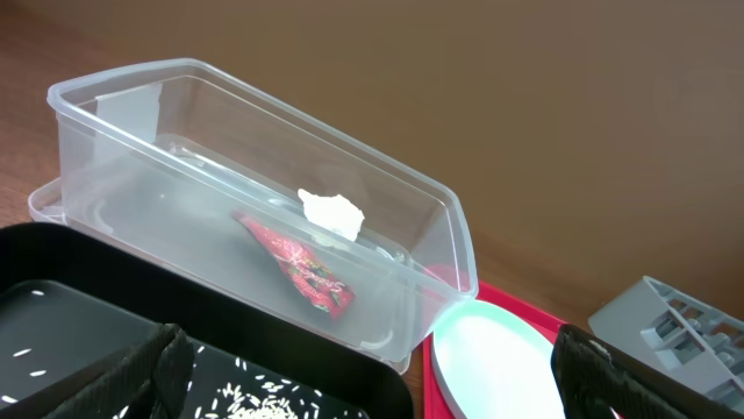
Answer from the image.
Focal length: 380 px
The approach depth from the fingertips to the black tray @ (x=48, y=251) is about 12.6 centimetres.
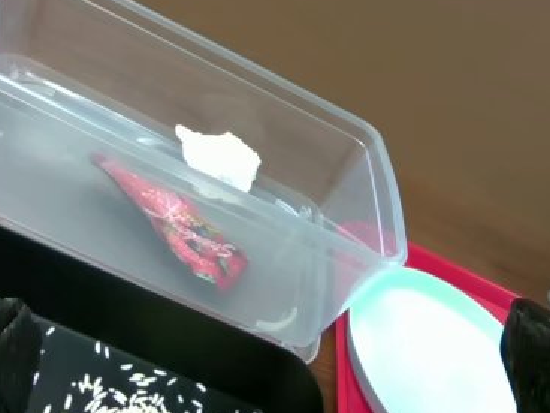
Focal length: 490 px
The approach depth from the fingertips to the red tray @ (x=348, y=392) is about 13.9 centimetres.
